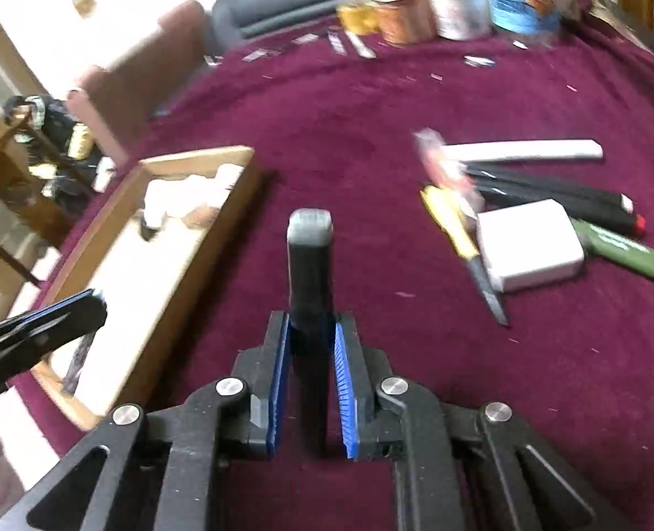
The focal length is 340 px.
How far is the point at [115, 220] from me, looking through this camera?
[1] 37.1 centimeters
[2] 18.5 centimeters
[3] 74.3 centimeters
1
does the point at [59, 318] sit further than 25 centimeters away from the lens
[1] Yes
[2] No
2
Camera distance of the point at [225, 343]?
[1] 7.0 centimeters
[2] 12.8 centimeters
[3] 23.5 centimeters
3
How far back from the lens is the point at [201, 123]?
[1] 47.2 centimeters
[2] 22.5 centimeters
1
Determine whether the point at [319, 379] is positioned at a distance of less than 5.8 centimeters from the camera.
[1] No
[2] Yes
1
